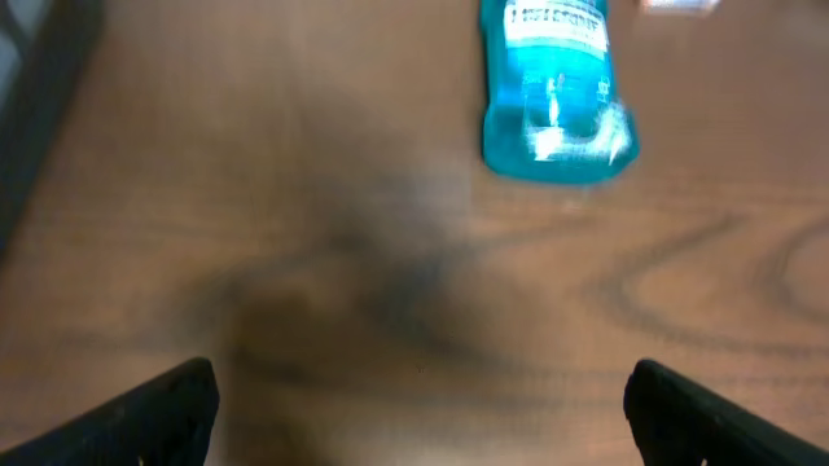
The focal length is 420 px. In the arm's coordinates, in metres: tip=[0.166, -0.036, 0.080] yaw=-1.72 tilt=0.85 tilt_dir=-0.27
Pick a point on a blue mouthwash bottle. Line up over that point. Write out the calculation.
Blue mouthwash bottle: at (557, 89)
Spot straight below the gripper: (384, 392)
Offset right in the image ≈ 0.078 m
Offset up in the image ≈ 0.141 m
Image right, in the arm's axes = (cos(yaw), sin(yaw)) = (cos(-1.72), sin(-1.72)) = (-0.149, -0.989)
Image up, in the arm's axes = (-sin(yaw), cos(yaw)) = (0.989, -0.149)
Move = offset right × image right + offset up × image up = 0.078 × (-0.149, -0.989) + 0.141 × (0.989, -0.149) = (0.128, -0.098) m
Target = tip + move = (0.166, -0.036) + (0.128, -0.098) = (0.294, -0.134) m
Length of the move = √(0.128² + (-0.098)²) = 0.161 m
Lined up before moving (within 0.02 m)? 0.161 ≥ 0.02, so no
